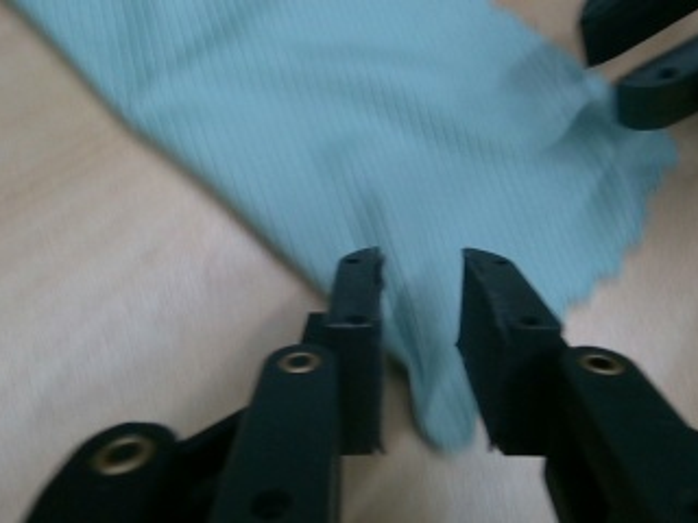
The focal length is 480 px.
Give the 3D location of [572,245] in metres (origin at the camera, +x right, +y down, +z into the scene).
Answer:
(0.063, -0.005, 0.129)

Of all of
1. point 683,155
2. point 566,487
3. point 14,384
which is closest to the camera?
point 566,487

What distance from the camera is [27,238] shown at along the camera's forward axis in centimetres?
12.4

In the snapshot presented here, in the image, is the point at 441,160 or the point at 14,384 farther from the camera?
the point at 441,160

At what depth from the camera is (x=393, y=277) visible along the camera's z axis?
0.115 m

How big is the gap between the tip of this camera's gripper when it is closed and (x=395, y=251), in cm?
1.2

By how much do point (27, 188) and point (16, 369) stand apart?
4.9 centimetres

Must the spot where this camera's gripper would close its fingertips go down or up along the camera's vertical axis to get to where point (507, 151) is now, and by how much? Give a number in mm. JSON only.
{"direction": "up", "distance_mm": 42}

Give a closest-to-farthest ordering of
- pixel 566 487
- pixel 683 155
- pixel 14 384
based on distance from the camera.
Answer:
pixel 566 487 < pixel 14 384 < pixel 683 155

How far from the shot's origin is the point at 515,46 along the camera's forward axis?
166 mm

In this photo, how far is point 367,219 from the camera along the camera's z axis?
122mm

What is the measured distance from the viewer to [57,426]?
4.24 inches

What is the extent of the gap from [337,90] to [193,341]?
0.084 meters

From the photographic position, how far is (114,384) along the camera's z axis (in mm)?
112

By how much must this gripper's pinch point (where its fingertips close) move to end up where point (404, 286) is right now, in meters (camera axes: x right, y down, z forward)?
(-0.003, -0.002, 0.001)

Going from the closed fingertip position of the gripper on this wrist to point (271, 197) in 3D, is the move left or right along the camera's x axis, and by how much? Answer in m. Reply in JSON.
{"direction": "left", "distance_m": 0.035}

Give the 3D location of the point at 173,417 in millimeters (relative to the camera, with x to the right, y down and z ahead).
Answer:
(-40, 36, 111)

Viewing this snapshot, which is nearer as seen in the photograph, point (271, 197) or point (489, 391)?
point (489, 391)

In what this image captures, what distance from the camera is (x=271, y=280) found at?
4.82 inches

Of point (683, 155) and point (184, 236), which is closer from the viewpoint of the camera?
point (184, 236)

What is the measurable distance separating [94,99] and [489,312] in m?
0.128

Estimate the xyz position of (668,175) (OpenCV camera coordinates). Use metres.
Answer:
(0.110, -0.030, 0.156)

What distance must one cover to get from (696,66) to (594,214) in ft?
0.146

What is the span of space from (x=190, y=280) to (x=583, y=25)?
0.428ft

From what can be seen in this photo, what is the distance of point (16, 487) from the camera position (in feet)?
0.336

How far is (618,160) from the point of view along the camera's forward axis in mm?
148

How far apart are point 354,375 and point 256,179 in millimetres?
65
